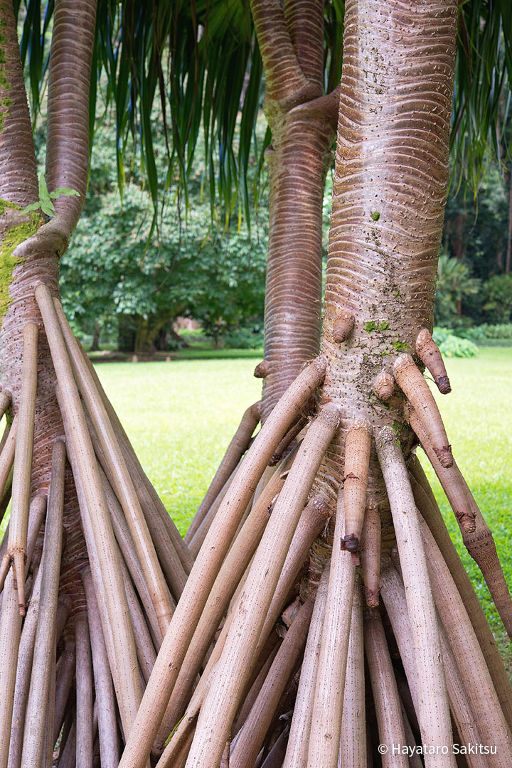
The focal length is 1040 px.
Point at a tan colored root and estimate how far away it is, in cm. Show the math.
Pixel: (94, 517)
Endpoints: (41, 284), (127, 732)
Apparent size = √((127 - 41)² + (732 - 284)²) = 456 px
Real size ≈ 105.0 cm
Distance from the camera = focal length · real size / apparent size = 1040 · 105.0 / 456 = 239.5 cm
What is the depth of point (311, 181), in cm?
266.3
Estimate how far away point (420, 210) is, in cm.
231.0
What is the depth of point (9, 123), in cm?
255.8
